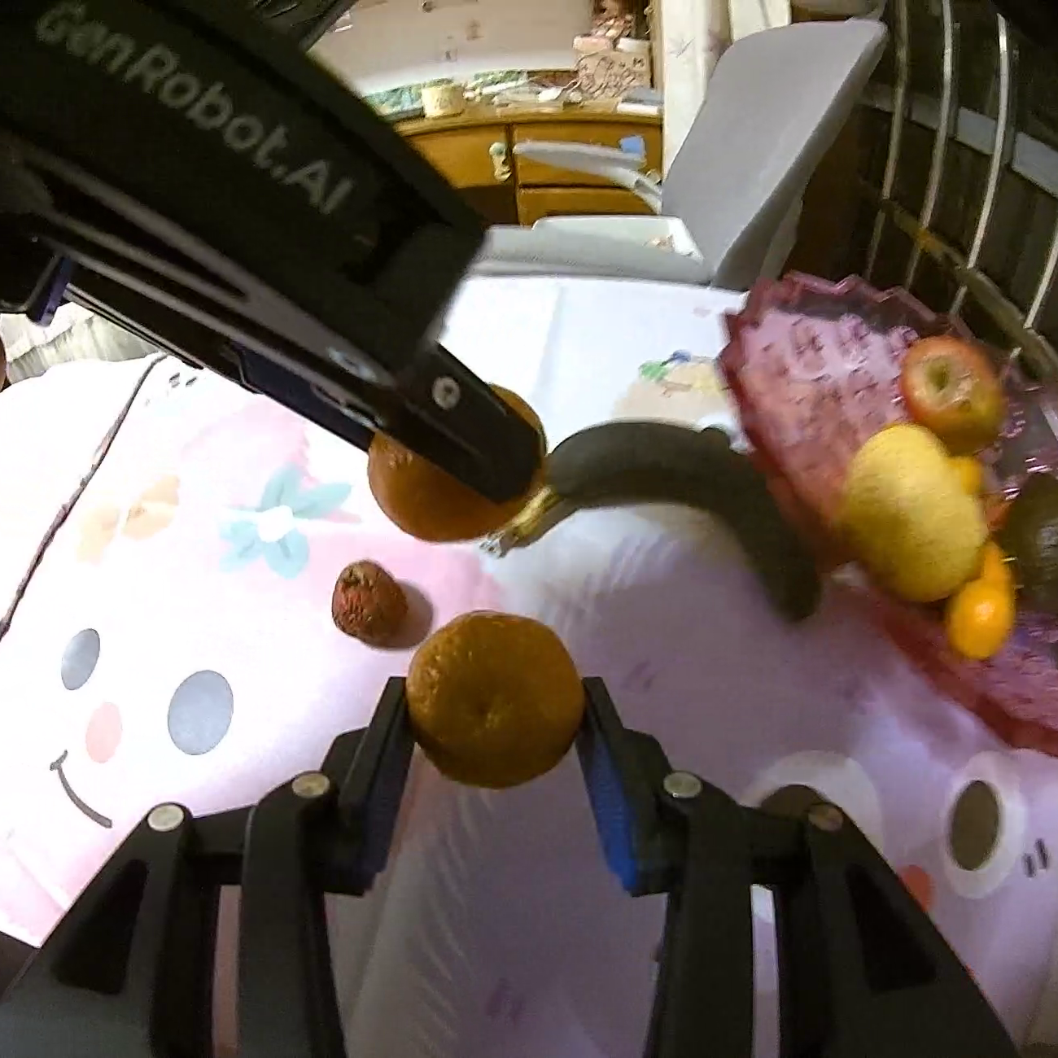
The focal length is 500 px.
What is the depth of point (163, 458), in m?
0.298
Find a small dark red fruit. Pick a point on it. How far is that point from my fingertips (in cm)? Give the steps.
Where the fingertips would meet: at (498, 697), depth ≈ 12.9 cm
Small dark red fruit: at (369, 607), depth ≈ 18.5 cm
Forward = object depth - fingertip depth = 18.5 - 12.9 = 5.6 cm
Right of the fingertips ≈ -4.9 cm
Down from the fingertips ≈ -1.8 cm
Distance = √(forward² + right² + down²) = √(5.6² + (-4.9)² + (-1.8)²) = 7.7 cm
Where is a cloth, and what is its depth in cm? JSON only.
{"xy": [184, 530], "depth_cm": 25.4}
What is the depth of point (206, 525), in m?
0.252
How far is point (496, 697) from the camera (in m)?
0.098
